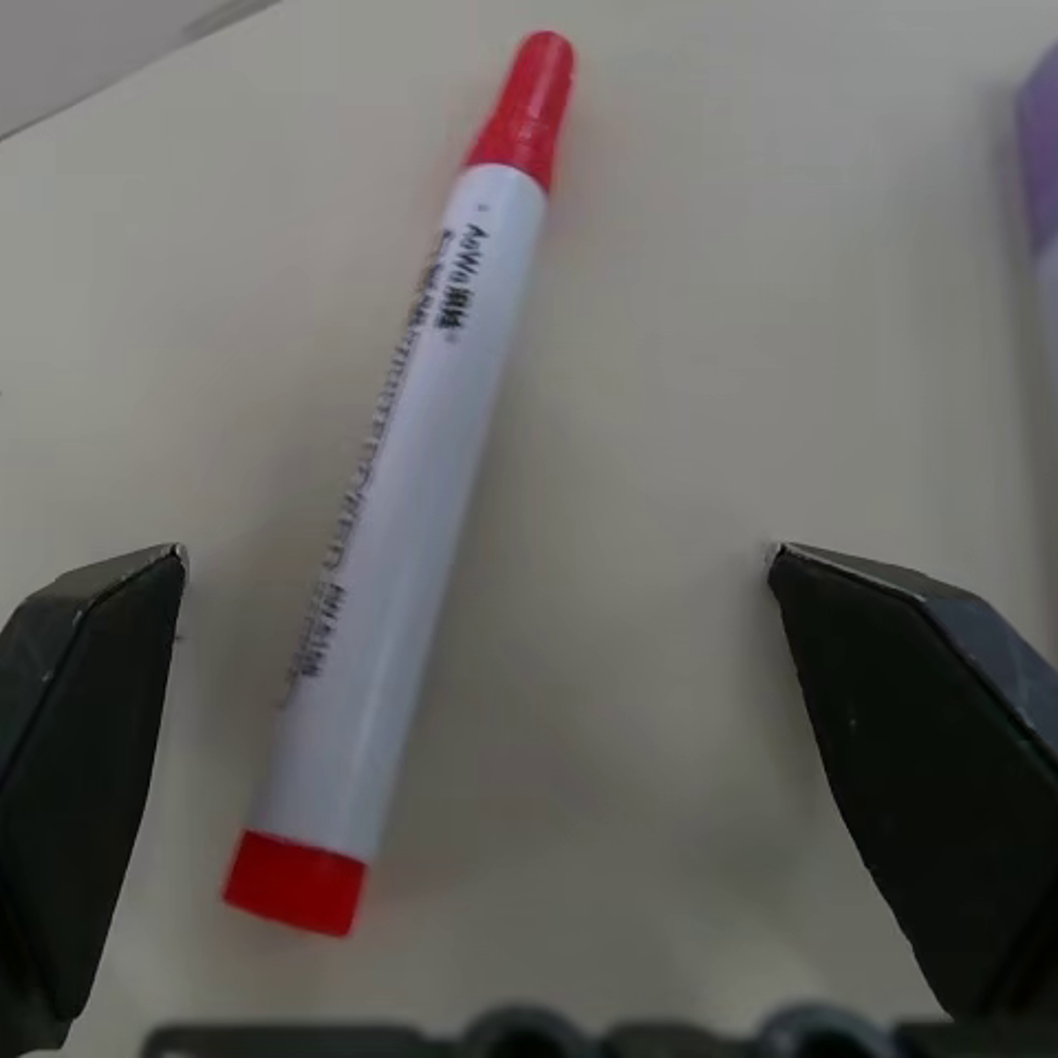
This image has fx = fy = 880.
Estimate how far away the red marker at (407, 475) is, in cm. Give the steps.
Actual span ≈ 1.3 cm
Edges: (363, 462), (470, 494)
Span in the image = √((470 − 363)² + (494 − 462)²) = 112 px
Distance from the camera = focal length × actual span ÷ span in the image = 880 × 1.3 ÷ 112 = 10.2 cm
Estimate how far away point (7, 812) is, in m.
0.06
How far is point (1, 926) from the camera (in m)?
0.06
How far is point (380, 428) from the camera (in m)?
0.10
